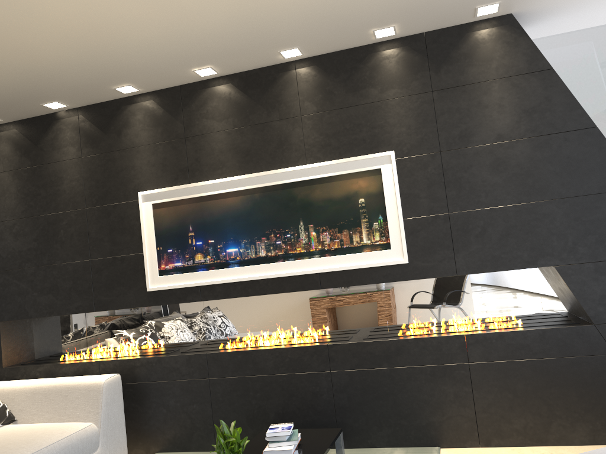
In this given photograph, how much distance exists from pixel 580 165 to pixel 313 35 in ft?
6.46

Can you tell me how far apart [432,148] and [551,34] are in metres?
1.42

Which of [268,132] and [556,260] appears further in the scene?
[268,132]

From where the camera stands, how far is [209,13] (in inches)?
123

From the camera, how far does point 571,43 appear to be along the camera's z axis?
4.34 meters

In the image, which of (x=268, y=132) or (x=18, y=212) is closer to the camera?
(x=268, y=132)

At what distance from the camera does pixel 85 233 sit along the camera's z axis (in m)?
4.39

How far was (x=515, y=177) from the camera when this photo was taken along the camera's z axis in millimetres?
3539

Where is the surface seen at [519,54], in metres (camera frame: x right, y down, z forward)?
(1.47, -1.17, 3.56)

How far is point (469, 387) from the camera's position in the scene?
3.56 meters

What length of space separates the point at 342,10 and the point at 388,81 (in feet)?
2.30

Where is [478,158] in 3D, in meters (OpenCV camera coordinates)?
(1.20, -0.47, 3.60)

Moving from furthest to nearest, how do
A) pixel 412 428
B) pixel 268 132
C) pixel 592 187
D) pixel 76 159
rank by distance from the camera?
pixel 76 159, pixel 268 132, pixel 412 428, pixel 592 187

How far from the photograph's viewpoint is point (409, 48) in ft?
12.3

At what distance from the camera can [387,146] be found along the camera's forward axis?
377cm

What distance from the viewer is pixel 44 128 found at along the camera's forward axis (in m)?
4.54

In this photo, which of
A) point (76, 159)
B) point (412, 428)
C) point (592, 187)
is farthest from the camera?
point (76, 159)

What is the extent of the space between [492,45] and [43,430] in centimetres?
401

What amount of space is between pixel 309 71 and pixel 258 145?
26.5 inches

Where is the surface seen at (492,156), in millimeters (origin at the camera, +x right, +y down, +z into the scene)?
(1294, -483, 3581)

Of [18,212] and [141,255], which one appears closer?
[141,255]

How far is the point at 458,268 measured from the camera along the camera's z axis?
3.61m

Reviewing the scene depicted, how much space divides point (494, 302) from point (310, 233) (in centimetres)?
146
